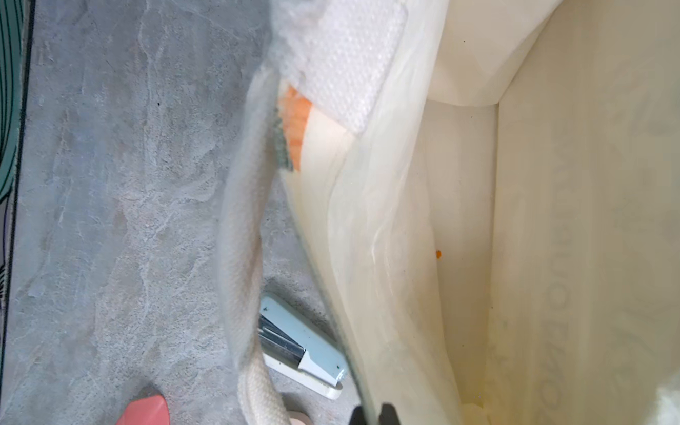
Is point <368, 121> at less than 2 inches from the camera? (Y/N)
N
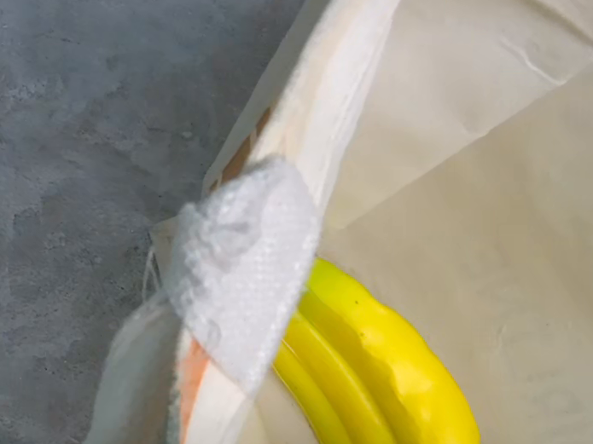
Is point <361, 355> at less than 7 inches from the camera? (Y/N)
N
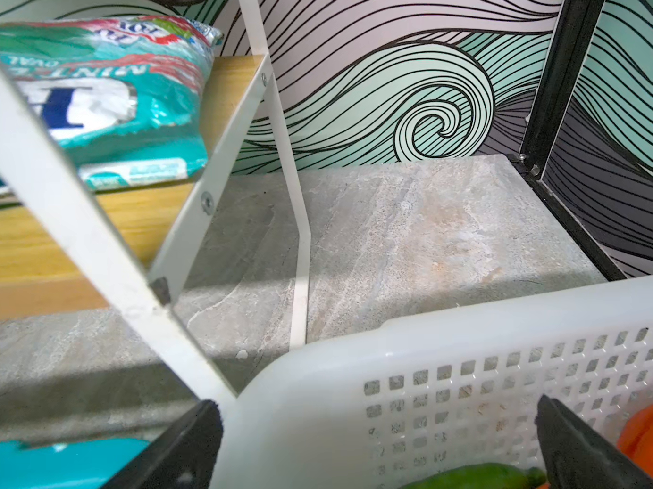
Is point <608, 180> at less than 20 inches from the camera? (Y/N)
Y
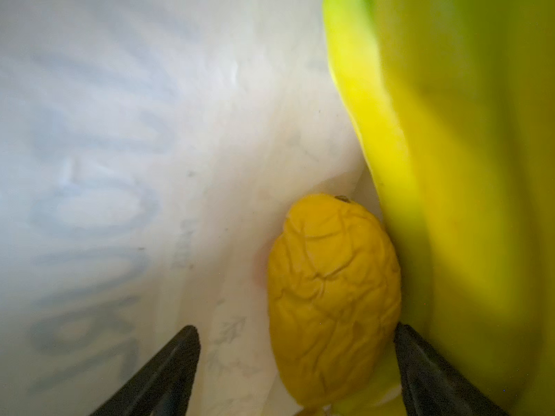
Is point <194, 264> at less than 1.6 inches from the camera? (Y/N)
N
